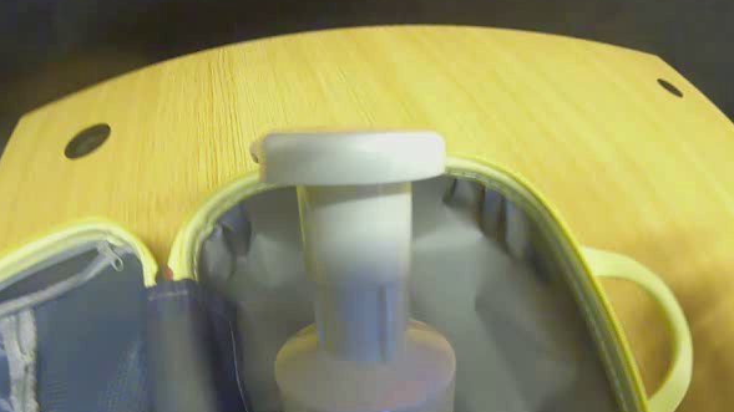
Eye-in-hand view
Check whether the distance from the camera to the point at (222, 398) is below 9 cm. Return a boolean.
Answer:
False
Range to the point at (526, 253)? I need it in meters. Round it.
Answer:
0.25 m, roughly.
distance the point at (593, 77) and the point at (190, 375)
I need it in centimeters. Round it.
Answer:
My estimate is 64 cm.
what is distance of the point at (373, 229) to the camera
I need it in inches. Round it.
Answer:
I'd say 3 in.
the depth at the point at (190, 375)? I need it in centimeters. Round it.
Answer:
16 cm or so.
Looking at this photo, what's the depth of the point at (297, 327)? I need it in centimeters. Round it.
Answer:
Maybe 23 cm.
